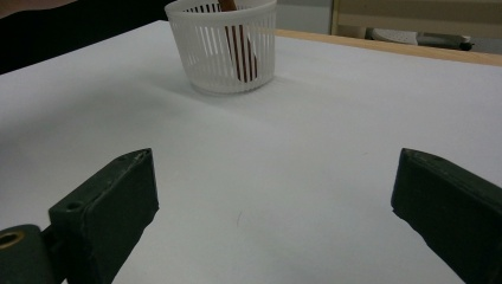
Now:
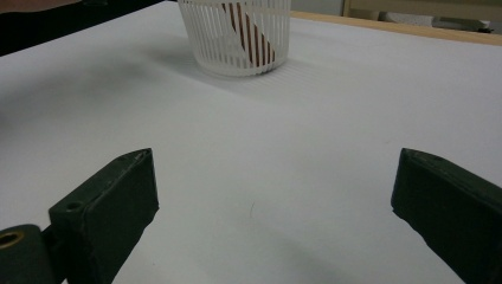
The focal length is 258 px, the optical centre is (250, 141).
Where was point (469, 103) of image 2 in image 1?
[441, 115]
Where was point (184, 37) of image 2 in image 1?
[176, 56]
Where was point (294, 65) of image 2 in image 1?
[280, 82]
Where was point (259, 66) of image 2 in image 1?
[248, 83]
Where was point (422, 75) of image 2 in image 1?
[399, 89]
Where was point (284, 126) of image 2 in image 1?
[271, 139]
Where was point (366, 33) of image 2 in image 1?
[349, 51]
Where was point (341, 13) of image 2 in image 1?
[329, 31]
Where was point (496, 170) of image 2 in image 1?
hidden
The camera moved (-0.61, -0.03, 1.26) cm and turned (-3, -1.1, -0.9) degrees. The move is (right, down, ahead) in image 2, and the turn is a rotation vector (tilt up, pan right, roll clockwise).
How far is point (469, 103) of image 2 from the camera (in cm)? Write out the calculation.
Match in image 1: (441, 115)
Lens distortion: small
Corrected for the turn = (441, 115) rotated by (3, 1.1, 0.9) degrees = (451, 104)
Shift in x = 451 - 469 = -18 px
Pixels from centre = 451 - 250 = 201 px
Depth = (focal length * move right - pixels from centre * move ahead) / shift = (258 * (-0.61) - 201 * 1.26) / (-18) = (-157.38 - 253.26) / (-18) = -410.64 / (-18) = 22.8 cm
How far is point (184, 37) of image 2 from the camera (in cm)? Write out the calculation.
Match in image 1: (176, 56)
Lens distortion: small
Corrected for the turn = (176, 56) rotated by (3, 1.1, 0.9) degrees = (181, 40)
Shift in x = 181 - 184 = -3 px, too small to triangulate
Depth ~ 42.7 cm
